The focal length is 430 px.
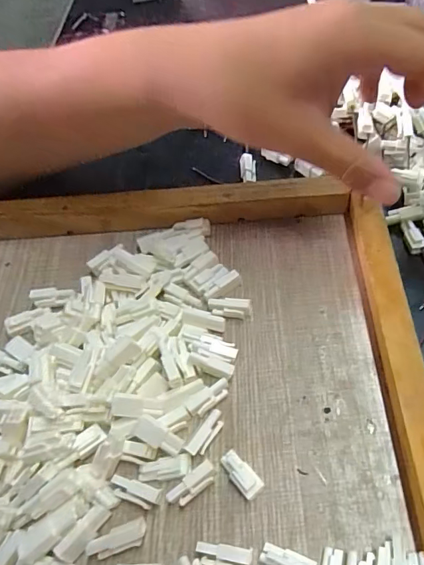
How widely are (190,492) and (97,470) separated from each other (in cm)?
4.8

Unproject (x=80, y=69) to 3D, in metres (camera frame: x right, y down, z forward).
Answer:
(-0.066, -0.115, 0.265)

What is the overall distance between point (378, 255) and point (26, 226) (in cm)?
23.3

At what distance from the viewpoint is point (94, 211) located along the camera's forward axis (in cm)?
31.1

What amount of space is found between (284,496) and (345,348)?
0.288 feet

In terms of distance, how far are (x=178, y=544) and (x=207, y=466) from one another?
3.6cm

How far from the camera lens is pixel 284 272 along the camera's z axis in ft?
0.910

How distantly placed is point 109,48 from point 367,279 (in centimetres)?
18.8

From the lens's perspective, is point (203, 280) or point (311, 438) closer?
point (311, 438)

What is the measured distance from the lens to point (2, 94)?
29.7cm

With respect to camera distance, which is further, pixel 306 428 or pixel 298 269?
pixel 298 269

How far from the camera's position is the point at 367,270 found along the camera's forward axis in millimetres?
249

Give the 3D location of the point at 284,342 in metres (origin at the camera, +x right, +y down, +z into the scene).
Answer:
(0.047, 0.037, 0.248)

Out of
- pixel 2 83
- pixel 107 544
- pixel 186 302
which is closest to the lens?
pixel 107 544

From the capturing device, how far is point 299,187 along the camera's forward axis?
0.950 feet

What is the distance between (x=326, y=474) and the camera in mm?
201

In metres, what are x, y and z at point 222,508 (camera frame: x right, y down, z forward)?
(0.008, 0.111, 0.203)

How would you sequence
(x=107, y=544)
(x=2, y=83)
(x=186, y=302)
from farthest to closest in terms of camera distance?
(x=2, y=83) → (x=186, y=302) → (x=107, y=544)

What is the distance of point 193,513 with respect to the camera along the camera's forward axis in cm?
20.4

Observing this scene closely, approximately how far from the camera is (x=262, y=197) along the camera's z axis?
0.293 metres

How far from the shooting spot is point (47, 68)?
276 mm

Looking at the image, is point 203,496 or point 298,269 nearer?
point 203,496

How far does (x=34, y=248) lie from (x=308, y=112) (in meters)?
0.209
